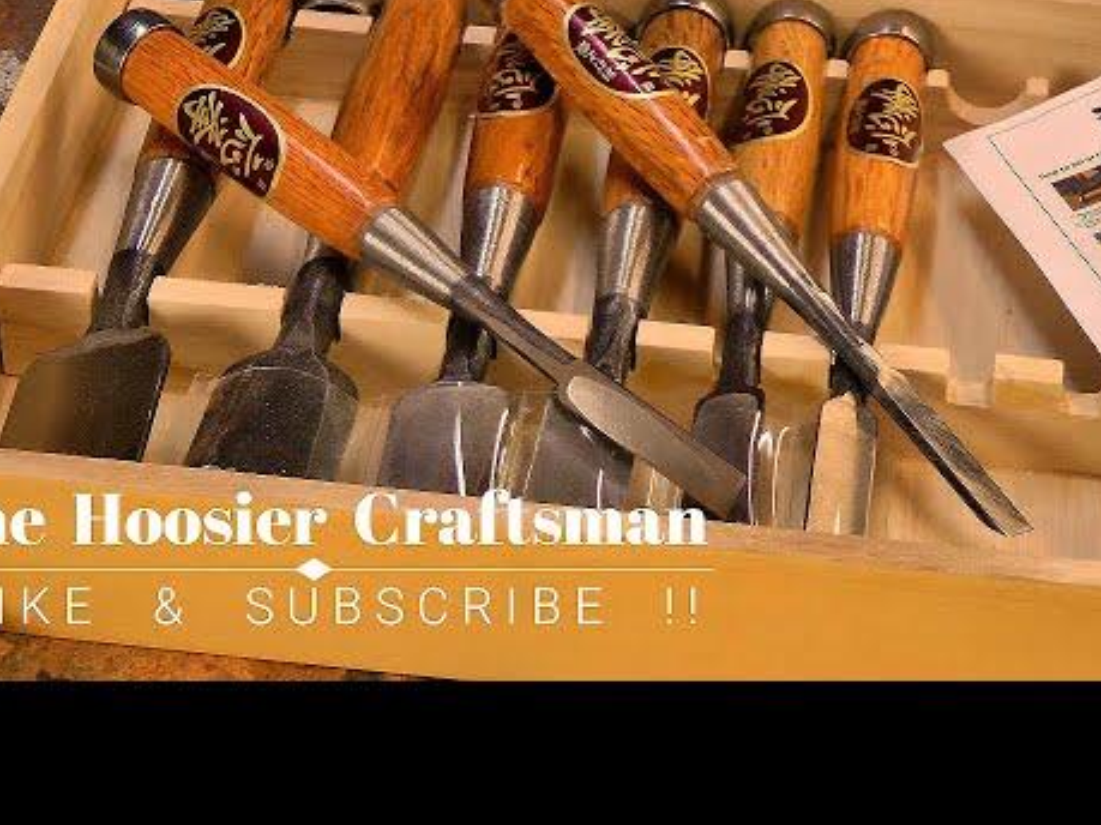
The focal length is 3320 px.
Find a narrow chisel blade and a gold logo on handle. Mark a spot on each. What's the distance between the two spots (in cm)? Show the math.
Narrow chisel blade: at (946, 452), depth ≈ 89.2 cm
Gold logo on handle: at (233, 135), depth ≈ 93.7 cm
Gap in the image plane ≈ 21.5 cm
Depth gap = 93.7 − 89.2 = 4.5 cm
Distance = √(gap in the image plane² + depth gap²) = √(21.5² + 4.5²) = 22.0 cm
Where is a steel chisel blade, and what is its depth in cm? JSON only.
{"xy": [89, 396], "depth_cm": 90.1}
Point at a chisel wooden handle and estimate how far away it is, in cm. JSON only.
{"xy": [241, 130], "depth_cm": 93.7}
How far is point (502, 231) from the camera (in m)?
0.96
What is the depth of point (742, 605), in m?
0.87
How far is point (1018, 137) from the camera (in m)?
1.00
